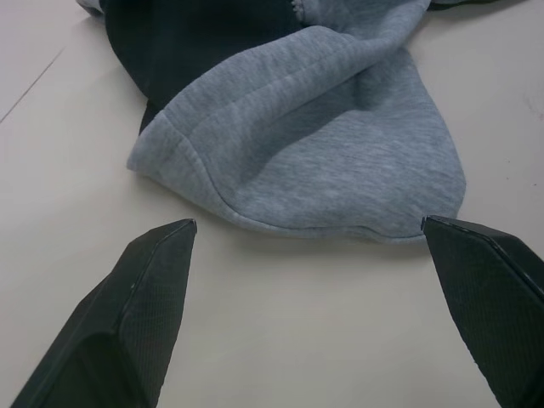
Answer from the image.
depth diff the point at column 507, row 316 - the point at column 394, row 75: -0.13 metres.
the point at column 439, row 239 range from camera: 0.09 metres.
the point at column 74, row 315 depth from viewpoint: 0.06 metres.
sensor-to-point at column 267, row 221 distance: 0.15 metres.
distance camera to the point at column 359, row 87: 0.20 metres.
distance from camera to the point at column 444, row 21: 0.25 metres.
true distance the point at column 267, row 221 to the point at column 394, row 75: 0.12 metres.
